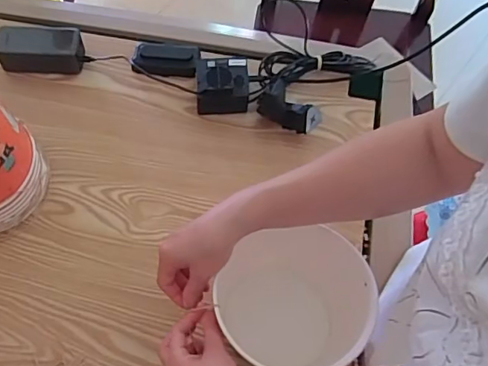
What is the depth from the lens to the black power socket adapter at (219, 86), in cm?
75.4
